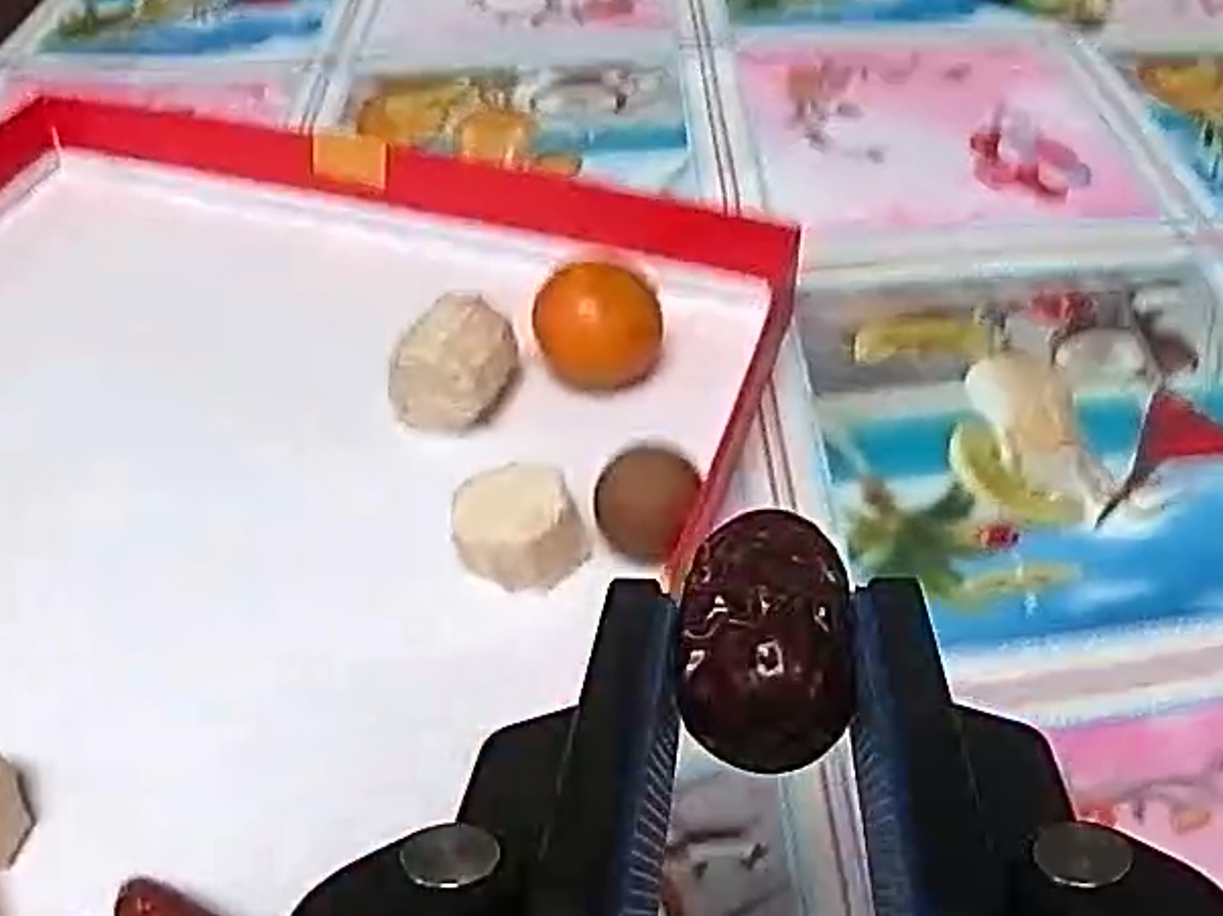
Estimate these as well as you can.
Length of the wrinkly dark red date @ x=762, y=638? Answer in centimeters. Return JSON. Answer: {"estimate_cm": 2.6}
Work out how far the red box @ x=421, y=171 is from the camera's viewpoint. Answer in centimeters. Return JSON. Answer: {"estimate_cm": 38.4}
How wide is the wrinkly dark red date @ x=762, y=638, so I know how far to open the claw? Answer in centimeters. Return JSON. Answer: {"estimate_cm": 1.6}
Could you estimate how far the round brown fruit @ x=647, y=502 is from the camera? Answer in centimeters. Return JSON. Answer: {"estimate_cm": 28.5}
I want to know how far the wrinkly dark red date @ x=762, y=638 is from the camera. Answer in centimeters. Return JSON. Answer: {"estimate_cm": 11.1}
